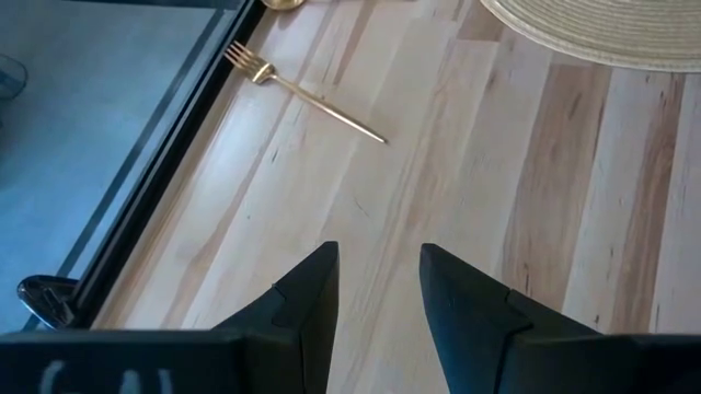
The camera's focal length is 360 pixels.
### Distance of the surface at (549, 220) relative to the surface at (574, 314), in cm?
6.3 cm.

### What distance is the fork at (301, 92) from the camera at, in cm?
35.5 cm.

### depth check: the surface at (152, 215) beyond the surface at (437, 336)? Reply YES or NO.
YES.

### I'd like the distance from the camera to the surface at (65, 61). Report lengths in cm.
222.0 cm.

### How much greater is the camera distance to the surface at (356, 233) than to the surface at (549, 220), in cm?
3.8 cm.

### Which one is less deep in the scene, the surface at (574, 314) or the surface at (27, 84)?
The surface at (574, 314).

